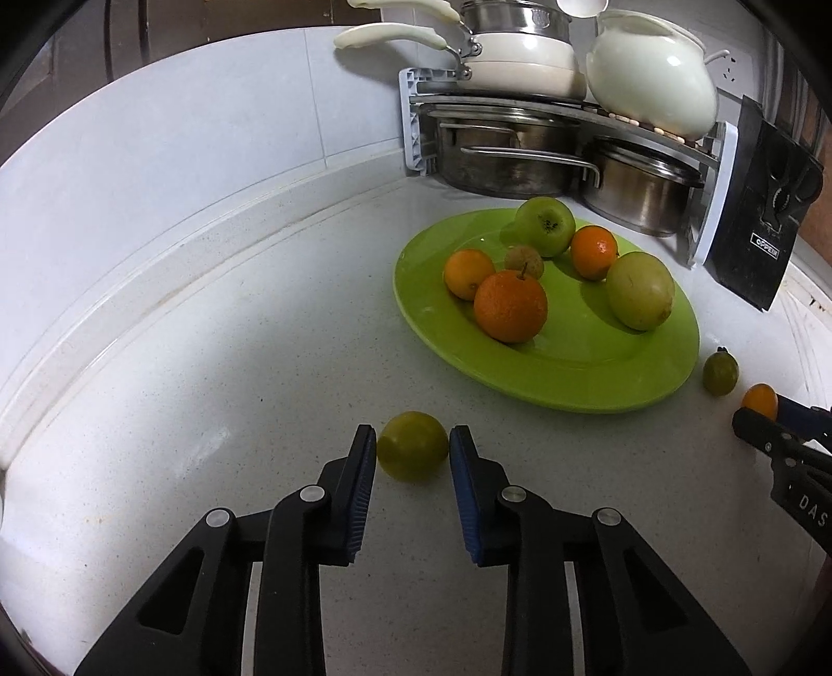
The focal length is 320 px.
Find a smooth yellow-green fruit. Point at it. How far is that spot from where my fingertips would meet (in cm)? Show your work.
Where the fingertips would meet: at (412, 435), depth: about 13.1 cm
Smooth yellow-green fruit: at (411, 446), depth: about 11.7 cm
Ahead = object depth - fingertip depth = 11.7 - 13.1 = -1.4 cm
Right of the fingertips: about 0.0 cm
Down from the fingertips: about 0.1 cm
Distance = sqrt(ahead^2 + right^2 + down^2) = sqrt((-1.4)^2 + 0.0^2 + 0.1^2) = 1.4 cm
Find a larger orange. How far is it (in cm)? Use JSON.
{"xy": [509, 303], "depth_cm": 15.2}
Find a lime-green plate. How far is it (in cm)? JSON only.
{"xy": [585, 362], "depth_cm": 15.8}
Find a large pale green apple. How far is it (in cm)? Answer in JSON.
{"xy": [544, 221], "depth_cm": 20.6}
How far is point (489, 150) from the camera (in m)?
0.27
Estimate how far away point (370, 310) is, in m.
0.21
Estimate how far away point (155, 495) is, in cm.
11.9
